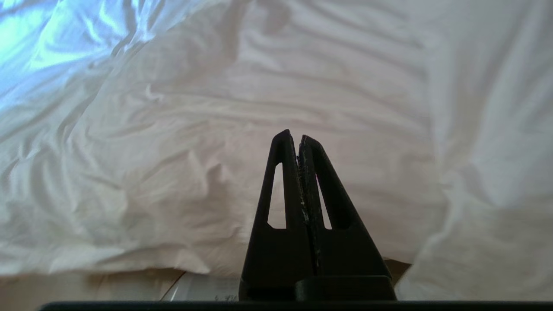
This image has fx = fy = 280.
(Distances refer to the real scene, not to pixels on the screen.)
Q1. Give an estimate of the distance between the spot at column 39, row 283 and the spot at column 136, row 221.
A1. About 0.298 m.

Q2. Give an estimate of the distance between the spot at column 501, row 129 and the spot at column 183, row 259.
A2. About 0.485 m.

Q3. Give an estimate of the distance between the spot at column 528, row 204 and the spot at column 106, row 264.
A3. About 0.584 m.

